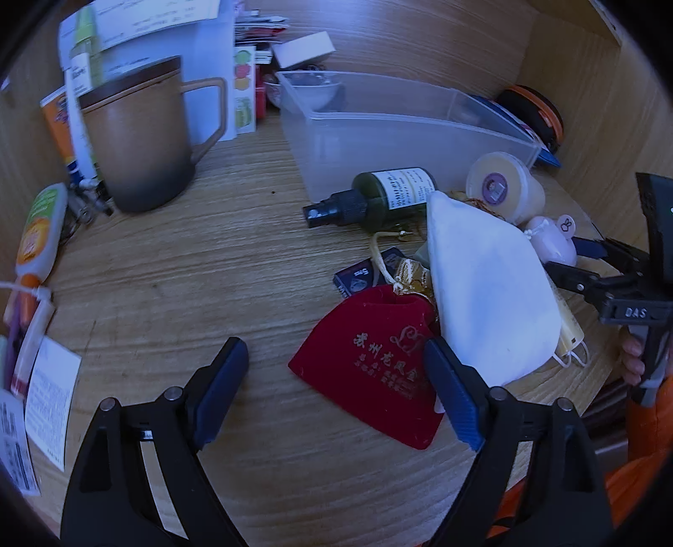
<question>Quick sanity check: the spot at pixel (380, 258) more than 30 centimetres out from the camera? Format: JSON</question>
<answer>{"value": false}</answer>
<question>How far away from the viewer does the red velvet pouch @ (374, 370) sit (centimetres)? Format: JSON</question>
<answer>{"value_cm": 10.8}</answer>
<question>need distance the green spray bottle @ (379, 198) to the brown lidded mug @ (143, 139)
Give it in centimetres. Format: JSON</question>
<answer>{"value_cm": 16.7}</answer>
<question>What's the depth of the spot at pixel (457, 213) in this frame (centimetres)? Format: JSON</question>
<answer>{"value_cm": 12.8}</answer>
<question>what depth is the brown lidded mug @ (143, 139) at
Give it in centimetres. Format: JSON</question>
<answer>{"value_cm": 12.2}</answer>
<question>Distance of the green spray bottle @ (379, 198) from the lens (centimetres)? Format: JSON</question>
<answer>{"value_cm": 15.2}</answer>
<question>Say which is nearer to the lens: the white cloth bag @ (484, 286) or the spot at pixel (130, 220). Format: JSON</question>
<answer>{"value": "white cloth bag @ (484, 286)"}</answer>
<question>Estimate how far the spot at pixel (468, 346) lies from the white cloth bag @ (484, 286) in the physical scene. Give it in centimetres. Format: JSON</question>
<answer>{"value_cm": 3.0}</answer>
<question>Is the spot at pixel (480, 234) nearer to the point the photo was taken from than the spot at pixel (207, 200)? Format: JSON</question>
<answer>{"value": true}</answer>
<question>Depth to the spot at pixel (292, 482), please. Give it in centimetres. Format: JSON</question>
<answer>{"value_cm": 8.4}</answer>
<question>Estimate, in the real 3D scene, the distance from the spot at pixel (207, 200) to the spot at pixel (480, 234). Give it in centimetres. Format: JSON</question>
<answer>{"value_cm": 19.3}</answer>
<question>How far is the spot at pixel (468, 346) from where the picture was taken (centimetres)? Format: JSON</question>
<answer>{"value_cm": 10.3}</answer>
